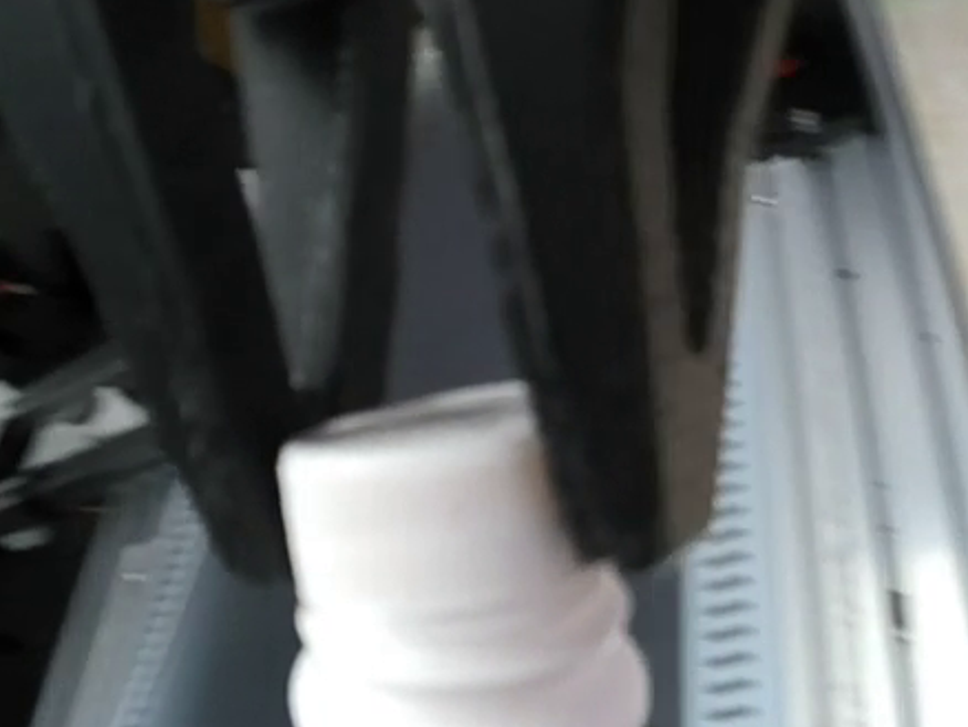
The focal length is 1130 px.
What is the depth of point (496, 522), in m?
0.074
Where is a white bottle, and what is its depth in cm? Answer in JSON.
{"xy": [456, 622], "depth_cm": 7.3}
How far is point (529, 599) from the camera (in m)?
0.074
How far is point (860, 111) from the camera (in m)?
0.545
